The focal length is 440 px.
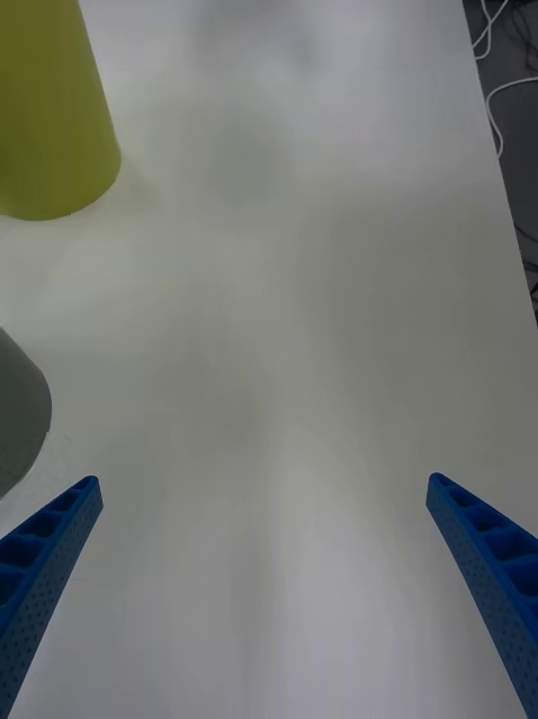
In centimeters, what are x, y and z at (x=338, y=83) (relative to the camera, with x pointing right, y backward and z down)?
(8.8, -56.1, -35.1)

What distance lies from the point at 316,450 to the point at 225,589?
0.413ft

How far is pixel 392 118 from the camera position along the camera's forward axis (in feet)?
1.741

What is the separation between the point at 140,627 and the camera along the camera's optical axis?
314mm

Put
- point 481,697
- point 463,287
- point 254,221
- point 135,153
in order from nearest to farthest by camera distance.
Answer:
point 481,697 < point 463,287 < point 254,221 < point 135,153

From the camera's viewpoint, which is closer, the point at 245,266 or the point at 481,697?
the point at 481,697

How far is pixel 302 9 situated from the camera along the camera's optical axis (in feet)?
2.077

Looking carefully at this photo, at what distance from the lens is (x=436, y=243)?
450mm

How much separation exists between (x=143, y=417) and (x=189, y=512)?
0.297ft

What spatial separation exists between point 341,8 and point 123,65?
1.055 ft

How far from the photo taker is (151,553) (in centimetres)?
33.5

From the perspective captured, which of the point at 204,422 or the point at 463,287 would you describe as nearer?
the point at 204,422

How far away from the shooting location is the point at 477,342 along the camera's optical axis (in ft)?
1.320

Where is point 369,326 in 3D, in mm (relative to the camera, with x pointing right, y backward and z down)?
(94, -413, -31)

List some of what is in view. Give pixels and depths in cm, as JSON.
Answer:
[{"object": "green bin", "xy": [44, 112], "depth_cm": 37.9}]

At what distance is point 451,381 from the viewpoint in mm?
387

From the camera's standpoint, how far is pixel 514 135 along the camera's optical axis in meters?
1.543

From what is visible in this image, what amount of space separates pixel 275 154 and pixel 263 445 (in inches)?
13.38
